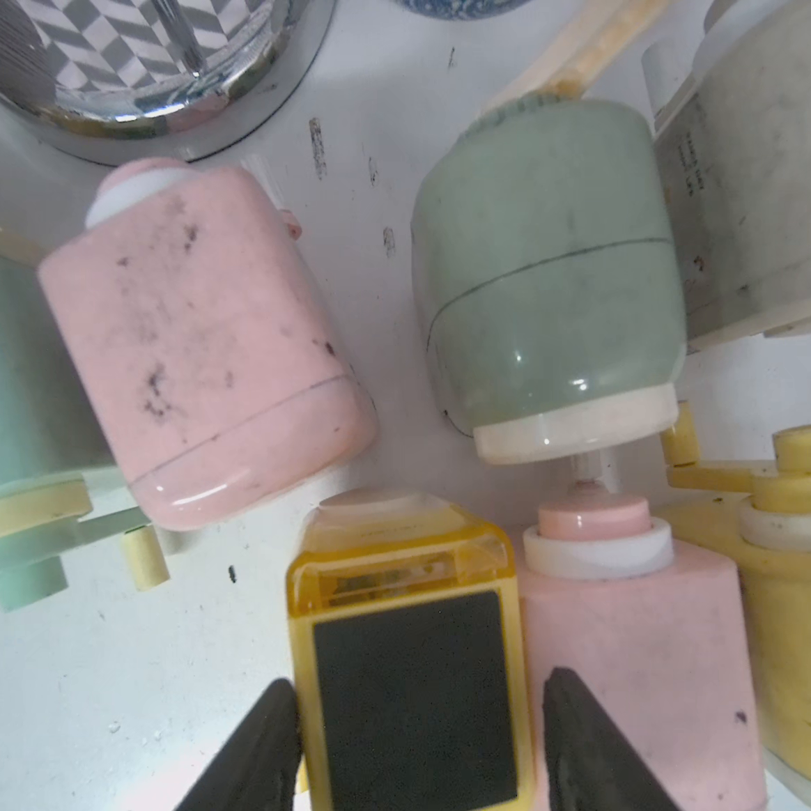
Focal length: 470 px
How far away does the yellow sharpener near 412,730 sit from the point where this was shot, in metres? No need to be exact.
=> 0.09
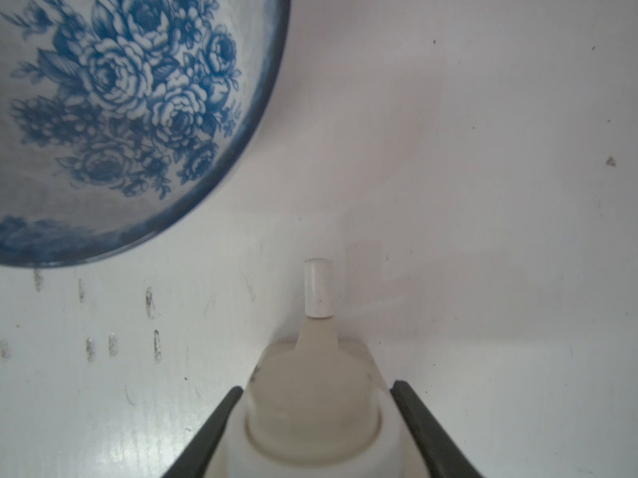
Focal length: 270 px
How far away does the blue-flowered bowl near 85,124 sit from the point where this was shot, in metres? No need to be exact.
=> 0.10
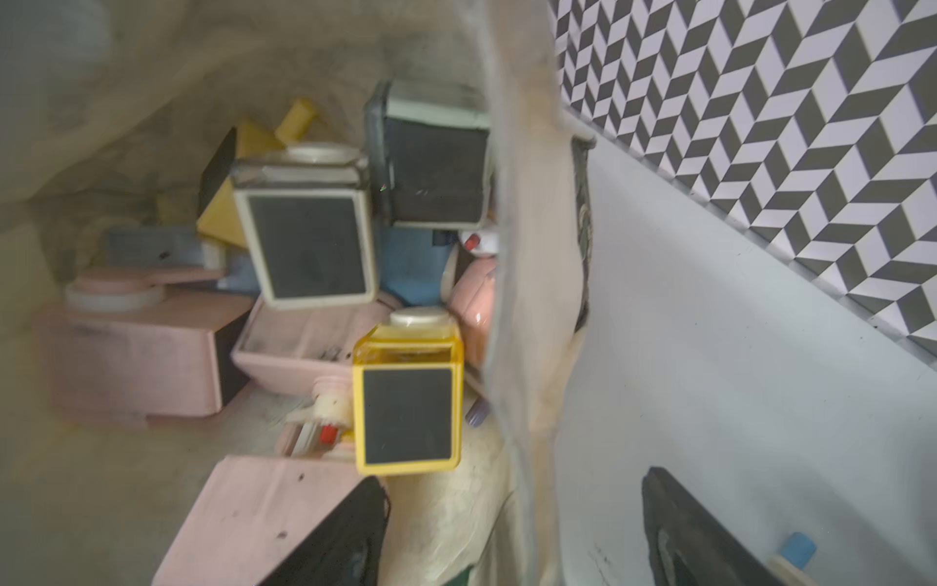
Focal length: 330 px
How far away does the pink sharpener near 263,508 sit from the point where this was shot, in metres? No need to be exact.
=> 0.14
